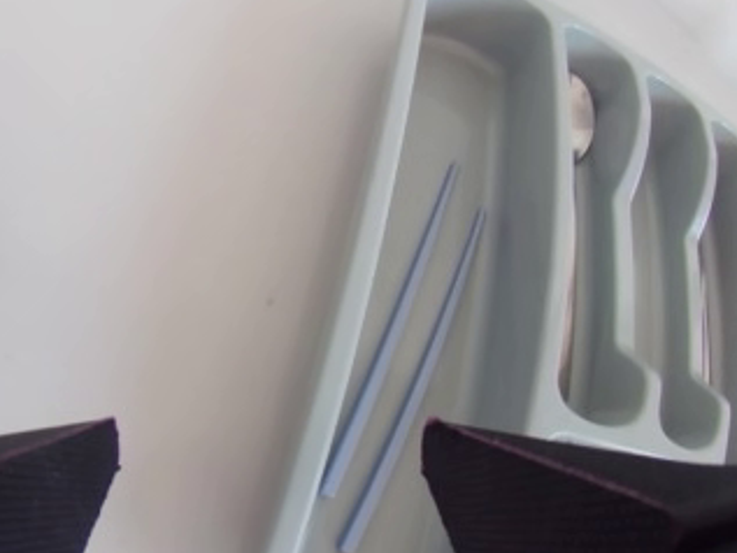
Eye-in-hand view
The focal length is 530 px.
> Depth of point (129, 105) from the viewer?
235 millimetres
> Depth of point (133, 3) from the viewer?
259 millimetres
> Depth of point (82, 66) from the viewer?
235 millimetres
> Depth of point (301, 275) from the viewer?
232 millimetres
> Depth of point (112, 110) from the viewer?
232 millimetres
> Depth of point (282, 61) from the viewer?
272 millimetres
